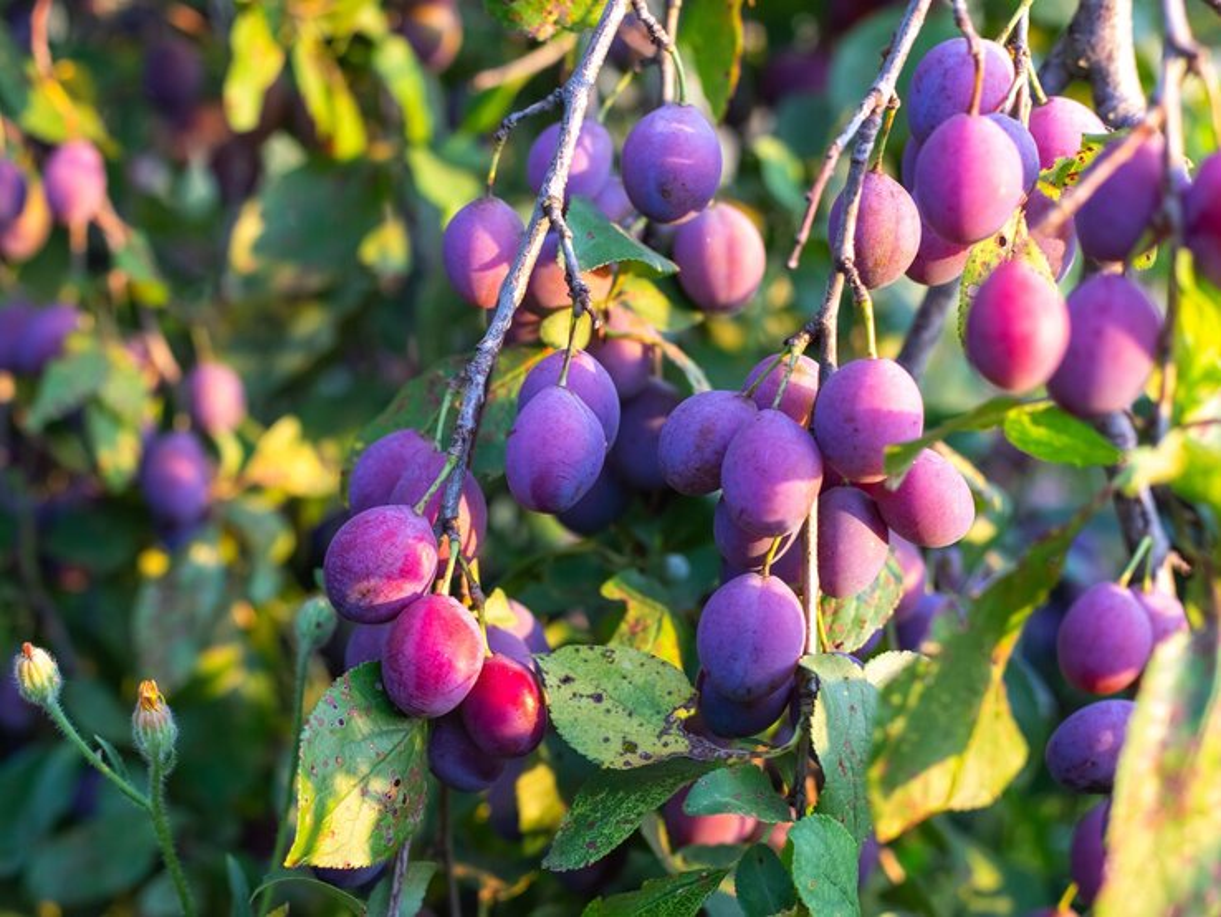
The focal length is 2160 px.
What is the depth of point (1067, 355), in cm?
51.6
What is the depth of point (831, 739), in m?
0.596
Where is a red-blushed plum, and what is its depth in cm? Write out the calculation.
Position in the image: (1106, 346)
Edge pixels: (1086, 416), (1125, 277)
Size in pixels = √((1125 - 1086)² + (416 - 277)²) = 144 px
Physical size ≈ 3.4 cm
Distance = focal length · physical size / size in pixels = 2160 · 3.4 / 144 = 51.0 cm
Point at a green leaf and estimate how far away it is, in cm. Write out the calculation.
Position in the image: (962, 704)
Edge pixels: (885, 840), (1094, 502)
Size in pixels = √((1094 - 885)² + (840 - 502)²) = 397 px
Physical size ≈ 9.9 cm
Distance = focal length · physical size / size in pixels = 2160 · 9.9 / 397 = 53.9 cm
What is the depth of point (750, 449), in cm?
58.4
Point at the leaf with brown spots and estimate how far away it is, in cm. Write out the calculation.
Position in the image: (358, 775)
Edge pixels: (343, 868), (374, 662)
Size in pixels = √((374 - 343)² + (868 - 662)²) = 208 px
Physical size ≈ 5.9 cm
Distance = focal length · physical size / size in pixels = 2160 · 5.9 / 208 = 61.3 cm
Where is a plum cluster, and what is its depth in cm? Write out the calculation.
Position in the image: (432, 623)
Edge pixels: (366, 451), (495, 778)
Size in pixels = √((495 - 366)² + (778 - 451)²) = 352 px
Physical size ≈ 9.9 cm
Distance = focal length · physical size / size in pixels = 2160 · 9.9 / 352 = 60.8 cm
